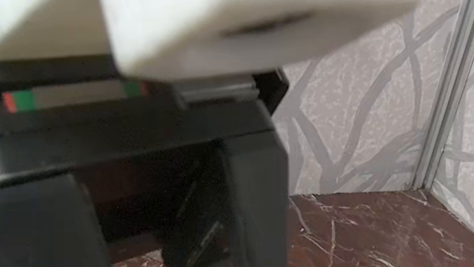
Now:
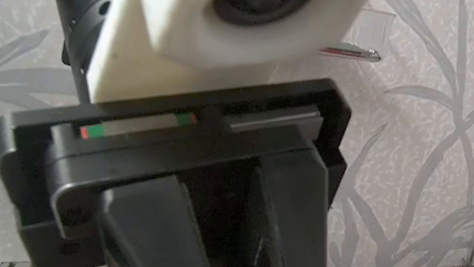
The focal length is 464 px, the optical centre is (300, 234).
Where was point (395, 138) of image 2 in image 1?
[343, 55]
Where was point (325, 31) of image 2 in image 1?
moved
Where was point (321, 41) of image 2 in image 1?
moved
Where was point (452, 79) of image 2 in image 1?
out of view
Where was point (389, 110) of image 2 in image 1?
hidden
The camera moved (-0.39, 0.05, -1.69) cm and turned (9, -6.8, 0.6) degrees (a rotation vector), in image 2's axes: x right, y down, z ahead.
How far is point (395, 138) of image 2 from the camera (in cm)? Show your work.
Same point in image 1: (343, 55)
Lens distortion: small, but non-square pixels can throw off triangulation
Depth ≈ 77.5 cm
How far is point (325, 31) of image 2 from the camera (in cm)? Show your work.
Same point in image 1: it moved, so can't triangulate
Depth ≈ 8.4 cm
